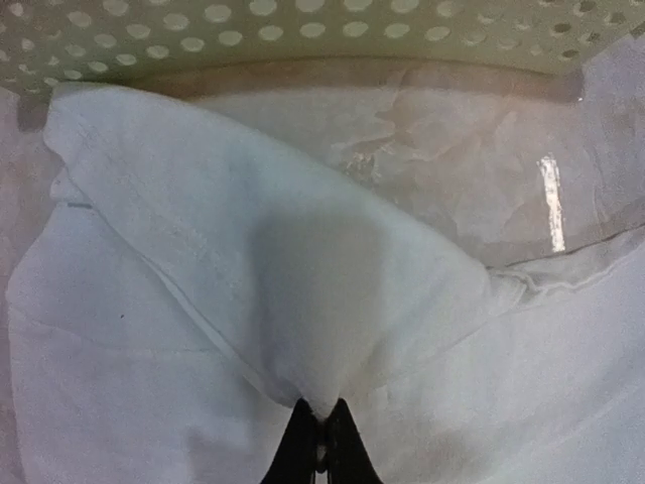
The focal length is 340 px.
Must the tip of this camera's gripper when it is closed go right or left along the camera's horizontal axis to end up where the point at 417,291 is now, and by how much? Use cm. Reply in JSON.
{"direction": "right", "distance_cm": 3.4}

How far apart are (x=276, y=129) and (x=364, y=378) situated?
9.9 cm

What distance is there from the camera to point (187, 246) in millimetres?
124

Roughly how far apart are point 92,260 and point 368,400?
130 mm

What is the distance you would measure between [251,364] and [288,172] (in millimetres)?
72

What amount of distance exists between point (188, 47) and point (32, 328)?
15.4cm

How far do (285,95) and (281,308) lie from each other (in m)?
0.082

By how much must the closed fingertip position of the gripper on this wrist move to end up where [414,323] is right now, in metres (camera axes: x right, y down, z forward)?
(0.033, -0.022, 0.022)

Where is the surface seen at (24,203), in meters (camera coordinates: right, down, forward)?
(-0.154, -0.017, 0.132)

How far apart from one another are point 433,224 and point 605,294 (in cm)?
9.4

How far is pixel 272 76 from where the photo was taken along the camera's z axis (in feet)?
0.423

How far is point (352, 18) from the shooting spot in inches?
3.83

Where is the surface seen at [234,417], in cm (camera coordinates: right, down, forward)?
(-3.5, 7.3, 12.2)

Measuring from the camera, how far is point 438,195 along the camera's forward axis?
124 mm

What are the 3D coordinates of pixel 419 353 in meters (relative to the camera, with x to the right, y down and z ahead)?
(0.036, 0.042, 0.116)

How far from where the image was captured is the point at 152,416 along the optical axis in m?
0.123

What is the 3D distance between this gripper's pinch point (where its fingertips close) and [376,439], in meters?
0.027

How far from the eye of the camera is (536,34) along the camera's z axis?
92 mm

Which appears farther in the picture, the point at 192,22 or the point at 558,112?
the point at 558,112

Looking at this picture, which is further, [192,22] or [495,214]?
[495,214]

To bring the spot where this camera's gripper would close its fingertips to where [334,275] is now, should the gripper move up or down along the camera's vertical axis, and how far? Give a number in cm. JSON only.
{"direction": "up", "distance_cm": 3.9}

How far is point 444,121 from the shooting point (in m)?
0.125

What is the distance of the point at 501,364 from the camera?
11.9cm

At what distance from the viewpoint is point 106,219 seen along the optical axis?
12.4 cm

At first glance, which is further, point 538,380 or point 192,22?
point 538,380
